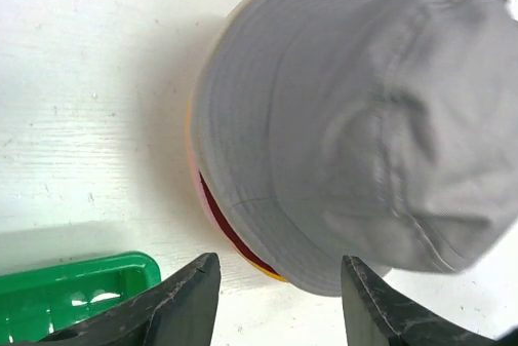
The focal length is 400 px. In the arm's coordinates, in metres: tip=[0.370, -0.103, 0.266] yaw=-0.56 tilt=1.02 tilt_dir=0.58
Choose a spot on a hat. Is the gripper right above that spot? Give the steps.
Hat: at (370, 125)
Spot straight below the gripper: (131, 238)
Gap right in the image ~ 0.058 m
Gap up in the image ~ 0.061 m
Image right, in the arm's axes = (cos(yaw), sin(yaw)) = (cos(-0.56), sin(-0.56)) = (0.847, -0.531)
Image up, in the arm's axes = (-sin(yaw), cos(yaw)) = (0.531, 0.847)
Move = gap right * image right + gap up * image up = 0.058 * (0.847, -0.531) + 0.061 * (0.531, 0.847) = (0.082, 0.021) m
Goal = tip + move = (0.370, -0.103) + (0.082, 0.021) = (0.452, -0.082) m
Length of the move = sqrt(0.082**2 + 0.021**2) = 0.085 m
Lined up (within 0.02 m)? 0.085 >= 0.02, so no
